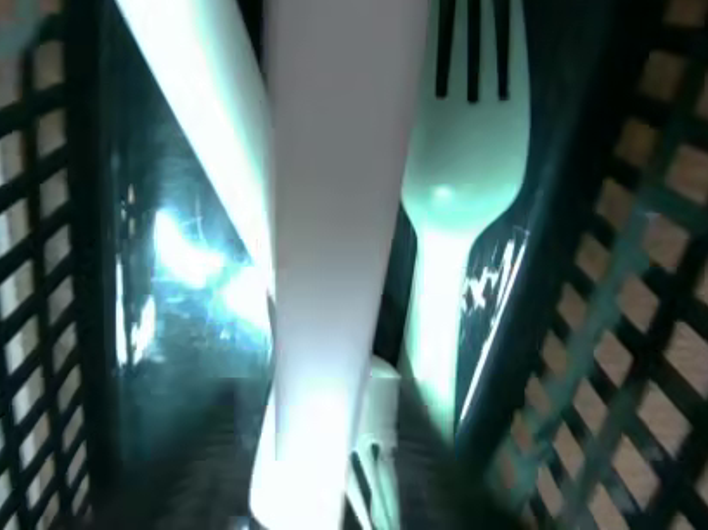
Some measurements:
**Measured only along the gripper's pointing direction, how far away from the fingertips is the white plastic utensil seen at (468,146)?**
The approach depth from the fingertips to the white plastic utensil seen at (468,146) is about 4.2 cm.

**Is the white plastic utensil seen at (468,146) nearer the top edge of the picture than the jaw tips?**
Yes.

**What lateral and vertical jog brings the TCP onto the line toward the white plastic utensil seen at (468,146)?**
The alignment correction needed for the white plastic utensil seen at (468,146) in the gripper's frame is 3.3 cm to the right and 3.5 cm up.

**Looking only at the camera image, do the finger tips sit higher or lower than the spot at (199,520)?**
In the camera image, the finger tips appear higher than the spot at (199,520).

